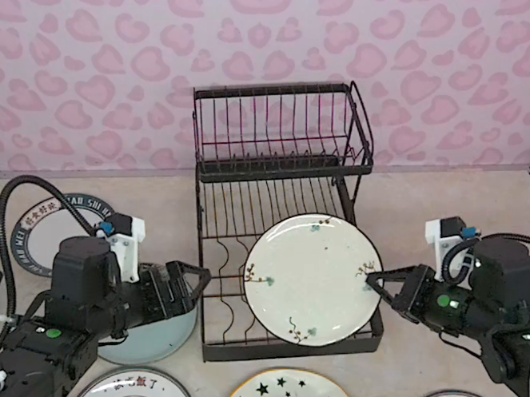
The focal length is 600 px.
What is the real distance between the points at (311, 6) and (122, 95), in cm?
38.0
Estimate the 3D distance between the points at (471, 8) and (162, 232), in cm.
66.6
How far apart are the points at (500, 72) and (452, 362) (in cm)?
53.5
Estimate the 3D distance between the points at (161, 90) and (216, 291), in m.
0.389
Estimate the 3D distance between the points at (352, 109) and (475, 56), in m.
0.264
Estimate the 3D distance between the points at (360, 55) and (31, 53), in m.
0.583
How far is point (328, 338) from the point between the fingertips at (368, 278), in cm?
10.4
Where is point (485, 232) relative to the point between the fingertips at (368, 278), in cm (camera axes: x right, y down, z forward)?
13.4, -6.5, -7.2
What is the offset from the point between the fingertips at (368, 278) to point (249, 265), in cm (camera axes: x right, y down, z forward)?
-16.7, -1.6, 3.2
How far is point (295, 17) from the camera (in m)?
1.013
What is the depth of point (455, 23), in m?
1.016
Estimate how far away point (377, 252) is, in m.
0.852
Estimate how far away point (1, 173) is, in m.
1.264
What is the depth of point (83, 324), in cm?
65.1
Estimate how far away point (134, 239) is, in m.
0.773
